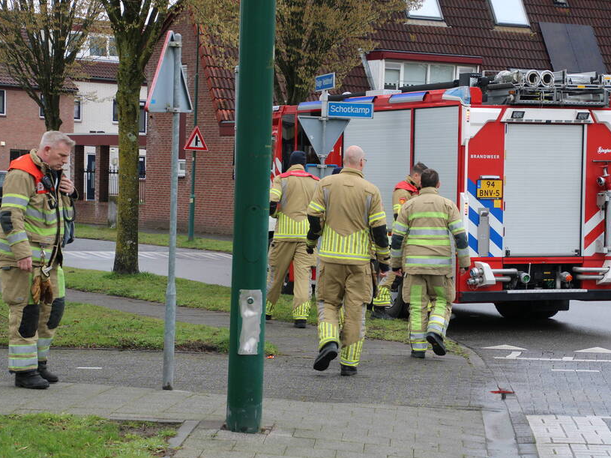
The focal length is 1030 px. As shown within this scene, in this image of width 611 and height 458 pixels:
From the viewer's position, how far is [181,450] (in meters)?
5.63

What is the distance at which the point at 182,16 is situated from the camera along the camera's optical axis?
30.9 metres

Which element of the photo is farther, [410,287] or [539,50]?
[539,50]

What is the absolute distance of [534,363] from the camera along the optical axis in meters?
9.77

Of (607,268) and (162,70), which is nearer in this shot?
(162,70)

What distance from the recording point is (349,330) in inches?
344

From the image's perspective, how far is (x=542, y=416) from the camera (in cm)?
735

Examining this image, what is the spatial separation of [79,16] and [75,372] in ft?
61.3

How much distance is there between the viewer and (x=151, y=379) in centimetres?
807

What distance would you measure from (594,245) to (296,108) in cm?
488

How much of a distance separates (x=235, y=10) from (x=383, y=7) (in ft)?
13.1

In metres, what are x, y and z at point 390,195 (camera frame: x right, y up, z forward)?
(1.08, 0.42, 12.98)

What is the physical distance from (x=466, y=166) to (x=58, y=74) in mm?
16734

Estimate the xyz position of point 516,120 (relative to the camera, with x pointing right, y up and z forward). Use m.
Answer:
(2.40, 1.24, 11.73)

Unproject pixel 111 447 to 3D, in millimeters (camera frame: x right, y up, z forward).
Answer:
(-1061, -1192, 5666)

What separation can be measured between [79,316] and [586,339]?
561 centimetres

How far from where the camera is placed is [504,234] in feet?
38.7

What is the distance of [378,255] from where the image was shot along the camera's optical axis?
899 cm

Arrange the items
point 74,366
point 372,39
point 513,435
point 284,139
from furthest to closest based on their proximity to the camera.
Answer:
point 372,39, point 284,139, point 74,366, point 513,435

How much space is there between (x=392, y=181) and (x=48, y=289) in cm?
623

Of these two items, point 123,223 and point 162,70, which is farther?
point 123,223

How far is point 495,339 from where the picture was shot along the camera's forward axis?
38.0ft

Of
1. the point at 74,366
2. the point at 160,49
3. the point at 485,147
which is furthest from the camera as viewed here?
the point at 160,49
